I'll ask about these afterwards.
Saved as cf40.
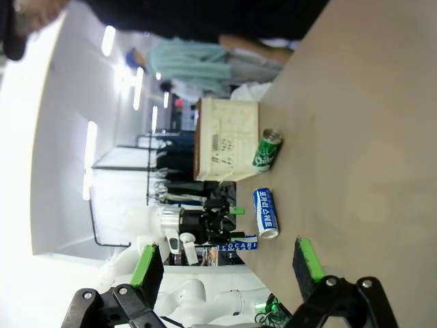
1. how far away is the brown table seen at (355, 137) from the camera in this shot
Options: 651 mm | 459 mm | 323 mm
323 mm
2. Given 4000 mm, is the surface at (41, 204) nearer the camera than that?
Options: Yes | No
Yes
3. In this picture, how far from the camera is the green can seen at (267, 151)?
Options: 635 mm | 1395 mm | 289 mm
635 mm
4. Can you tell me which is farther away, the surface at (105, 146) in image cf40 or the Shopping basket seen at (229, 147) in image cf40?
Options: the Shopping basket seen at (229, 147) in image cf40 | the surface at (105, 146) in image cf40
the surface at (105, 146) in image cf40
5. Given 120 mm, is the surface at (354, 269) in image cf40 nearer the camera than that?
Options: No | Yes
No
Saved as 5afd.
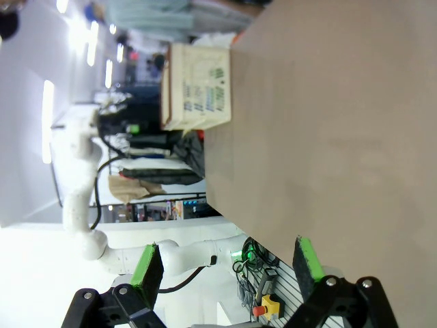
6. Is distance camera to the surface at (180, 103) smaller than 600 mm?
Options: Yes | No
No
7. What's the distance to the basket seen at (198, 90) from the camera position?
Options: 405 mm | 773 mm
773 mm
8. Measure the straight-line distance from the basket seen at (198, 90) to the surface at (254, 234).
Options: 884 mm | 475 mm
475 mm
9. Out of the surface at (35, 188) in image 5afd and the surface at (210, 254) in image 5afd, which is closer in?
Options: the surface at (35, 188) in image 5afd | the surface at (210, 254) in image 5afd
the surface at (210, 254) in image 5afd
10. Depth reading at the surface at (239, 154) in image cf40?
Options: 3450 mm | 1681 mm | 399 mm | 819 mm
819 mm
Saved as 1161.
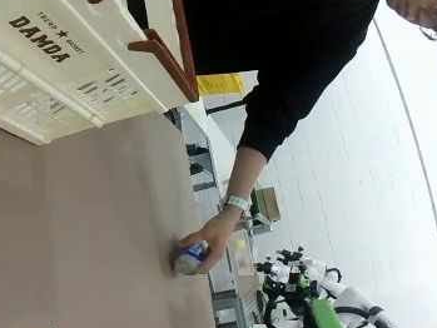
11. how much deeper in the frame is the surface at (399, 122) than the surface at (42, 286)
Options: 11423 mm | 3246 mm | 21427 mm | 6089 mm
3246 mm
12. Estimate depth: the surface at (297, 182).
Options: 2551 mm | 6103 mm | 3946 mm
3946 mm
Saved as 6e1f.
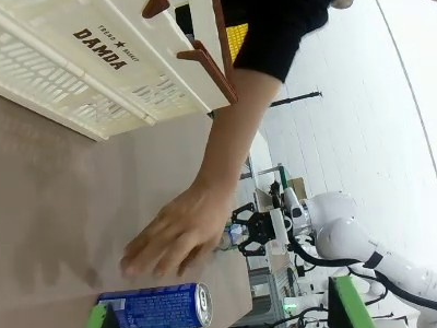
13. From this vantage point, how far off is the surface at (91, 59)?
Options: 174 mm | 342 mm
342 mm
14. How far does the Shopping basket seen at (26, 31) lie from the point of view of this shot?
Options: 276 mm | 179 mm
276 mm
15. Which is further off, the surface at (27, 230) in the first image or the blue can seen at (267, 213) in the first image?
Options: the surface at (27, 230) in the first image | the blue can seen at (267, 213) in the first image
the surface at (27, 230) in the first image
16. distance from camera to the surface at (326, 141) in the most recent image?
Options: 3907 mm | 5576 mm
3907 mm
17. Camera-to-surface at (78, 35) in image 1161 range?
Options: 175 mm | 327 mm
327 mm
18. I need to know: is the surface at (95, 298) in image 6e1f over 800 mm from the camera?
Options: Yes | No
No
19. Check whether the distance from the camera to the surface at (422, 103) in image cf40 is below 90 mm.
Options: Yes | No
No
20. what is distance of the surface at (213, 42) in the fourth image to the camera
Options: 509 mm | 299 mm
509 mm
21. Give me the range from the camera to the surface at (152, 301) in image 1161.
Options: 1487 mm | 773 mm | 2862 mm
773 mm
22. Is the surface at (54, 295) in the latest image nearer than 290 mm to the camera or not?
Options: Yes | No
No
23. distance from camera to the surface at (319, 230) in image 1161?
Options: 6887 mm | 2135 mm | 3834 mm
3834 mm
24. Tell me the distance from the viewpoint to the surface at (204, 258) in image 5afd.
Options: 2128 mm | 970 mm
970 mm
